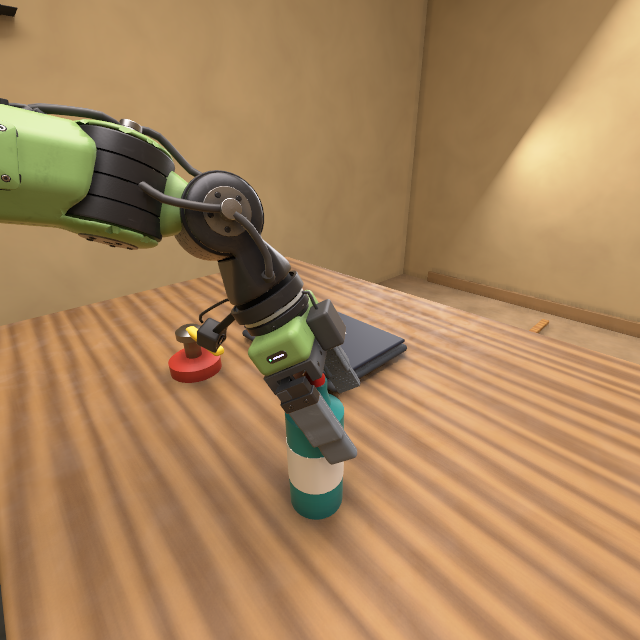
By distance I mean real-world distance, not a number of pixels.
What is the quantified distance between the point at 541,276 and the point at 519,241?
0.32 m

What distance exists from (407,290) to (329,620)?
3084 mm

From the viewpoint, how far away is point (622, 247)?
233.3cm

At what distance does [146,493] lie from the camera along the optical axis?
0.42 metres

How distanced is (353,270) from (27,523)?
2879 mm

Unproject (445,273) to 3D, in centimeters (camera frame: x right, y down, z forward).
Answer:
(116.4, -43.1, 332.3)

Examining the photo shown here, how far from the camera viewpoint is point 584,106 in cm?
226.2

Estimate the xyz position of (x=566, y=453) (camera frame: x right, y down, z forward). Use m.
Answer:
(0.321, 0.174, 0.466)

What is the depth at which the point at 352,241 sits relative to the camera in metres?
3.00

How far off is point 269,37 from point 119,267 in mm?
1521

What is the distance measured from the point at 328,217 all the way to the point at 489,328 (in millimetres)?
2123

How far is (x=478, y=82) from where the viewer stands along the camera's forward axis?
265.5cm

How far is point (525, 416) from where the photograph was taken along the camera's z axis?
531 mm

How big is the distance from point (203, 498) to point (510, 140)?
10.100 ft

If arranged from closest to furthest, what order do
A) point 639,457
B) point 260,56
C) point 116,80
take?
1. point 639,457
2. point 116,80
3. point 260,56

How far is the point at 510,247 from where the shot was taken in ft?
9.31

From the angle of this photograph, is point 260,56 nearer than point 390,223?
Yes

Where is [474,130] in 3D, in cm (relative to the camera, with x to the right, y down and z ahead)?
(119.6, -146.7, 277.3)

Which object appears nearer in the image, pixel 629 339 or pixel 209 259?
pixel 209 259

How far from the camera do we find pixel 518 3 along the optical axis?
2.35 m

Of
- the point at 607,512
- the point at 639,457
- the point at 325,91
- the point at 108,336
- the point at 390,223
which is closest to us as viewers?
the point at 607,512

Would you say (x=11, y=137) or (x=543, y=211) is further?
(x=543, y=211)

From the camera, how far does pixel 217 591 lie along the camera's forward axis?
32.6 cm
